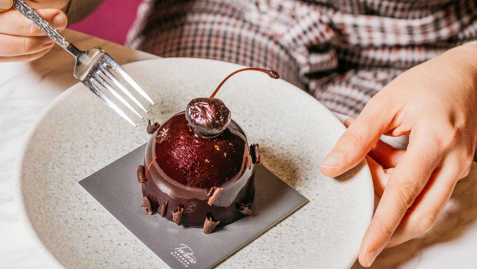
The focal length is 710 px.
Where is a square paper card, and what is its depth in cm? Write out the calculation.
Pixel: (185, 239)
Opposite edges: (79, 183), (299, 207)
Size in pixels = √((299 − 79)² + (207 − 183)²) = 221 px
Real size ≈ 13.6 cm
Distance = focal length × real size ÷ size in pixels = 710 × 13.6 ÷ 221 = 43.7 cm
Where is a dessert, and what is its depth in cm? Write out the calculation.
Pixel: (200, 165)
Opposite edges: (180, 223), (235, 71)
Size in pixels = √((235 − 180)² + (223 − 71)²) = 162 px
Real size ≈ 9.9 cm
Distance = focal length × real size ÷ size in pixels = 710 × 9.9 ÷ 162 = 43.4 cm
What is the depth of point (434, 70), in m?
0.51
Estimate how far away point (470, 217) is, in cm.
46.1
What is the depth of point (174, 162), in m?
0.43
